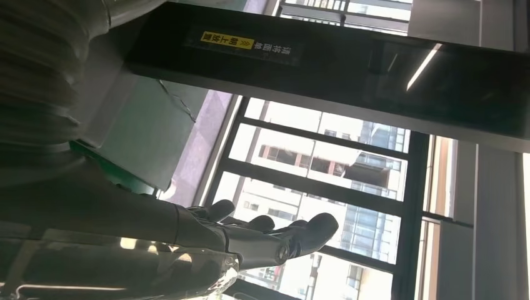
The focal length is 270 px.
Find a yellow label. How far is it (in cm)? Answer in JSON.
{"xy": [214, 37], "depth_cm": 44.4}
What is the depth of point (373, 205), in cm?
254.1
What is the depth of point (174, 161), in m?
0.75
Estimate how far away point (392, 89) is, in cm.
38.6
